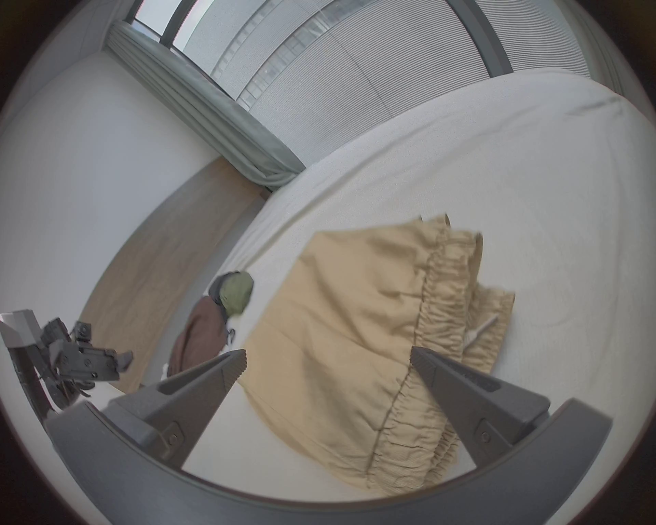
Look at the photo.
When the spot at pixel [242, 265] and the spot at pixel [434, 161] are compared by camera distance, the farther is the spot at pixel [242, 265].
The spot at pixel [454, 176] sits 198 mm from the camera.
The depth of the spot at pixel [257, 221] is 922 mm.
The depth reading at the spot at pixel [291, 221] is 496 mm.
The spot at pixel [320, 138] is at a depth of 974 mm.
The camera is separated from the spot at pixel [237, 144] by 915 mm.
